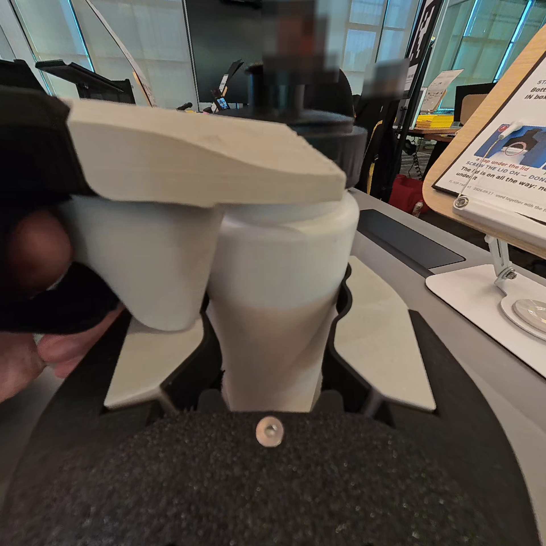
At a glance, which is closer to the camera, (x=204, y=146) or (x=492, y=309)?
(x=204, y=146)

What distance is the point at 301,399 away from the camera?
138 millimetres

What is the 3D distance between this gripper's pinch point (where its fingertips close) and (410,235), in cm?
44.5

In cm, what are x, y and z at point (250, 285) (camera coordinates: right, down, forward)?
(-0.8, 0.5, 8.5)

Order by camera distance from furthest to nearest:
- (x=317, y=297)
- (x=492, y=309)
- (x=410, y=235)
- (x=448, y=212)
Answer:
(x=410, y=235)
(x=492, y=309)
(x=448, y=212)
(x=317, y=297)

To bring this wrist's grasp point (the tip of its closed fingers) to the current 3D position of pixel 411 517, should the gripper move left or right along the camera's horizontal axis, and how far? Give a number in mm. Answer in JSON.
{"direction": "right", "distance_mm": 24}

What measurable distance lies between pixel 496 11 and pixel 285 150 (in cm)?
783.3

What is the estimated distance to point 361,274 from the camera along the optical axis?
0.11m

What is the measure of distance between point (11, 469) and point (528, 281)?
0.61 metres

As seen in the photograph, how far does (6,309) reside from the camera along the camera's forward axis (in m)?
0.06

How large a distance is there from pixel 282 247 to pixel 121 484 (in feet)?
0.21

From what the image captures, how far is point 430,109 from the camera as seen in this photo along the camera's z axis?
2.61m

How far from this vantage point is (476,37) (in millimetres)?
4538

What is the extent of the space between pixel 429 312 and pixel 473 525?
0.31 m

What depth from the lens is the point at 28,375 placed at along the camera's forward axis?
0.09m

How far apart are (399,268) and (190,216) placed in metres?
0.40

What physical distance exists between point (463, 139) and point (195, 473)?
392 mm

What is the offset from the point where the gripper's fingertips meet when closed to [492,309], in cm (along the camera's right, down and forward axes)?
(28.7, 5.8, 15.7)

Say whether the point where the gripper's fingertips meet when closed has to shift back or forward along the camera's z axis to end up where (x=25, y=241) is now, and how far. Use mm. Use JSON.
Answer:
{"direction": "back", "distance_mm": 96}

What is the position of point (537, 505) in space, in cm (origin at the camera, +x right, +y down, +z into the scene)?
(17.9, 15.7, 15.5)

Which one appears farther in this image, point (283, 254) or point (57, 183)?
point (283, 254)

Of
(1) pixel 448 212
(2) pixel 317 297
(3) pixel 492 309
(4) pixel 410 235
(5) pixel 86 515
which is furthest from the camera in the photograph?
(4) pixel 410 235

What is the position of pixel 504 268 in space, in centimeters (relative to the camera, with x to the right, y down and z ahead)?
(32.0, -0.6, 31.7)

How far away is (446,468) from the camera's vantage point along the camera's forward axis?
0.05 metres

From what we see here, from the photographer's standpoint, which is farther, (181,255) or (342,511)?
(181,255)

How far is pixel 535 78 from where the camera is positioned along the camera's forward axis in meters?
0.23

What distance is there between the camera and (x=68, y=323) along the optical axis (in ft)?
0.21
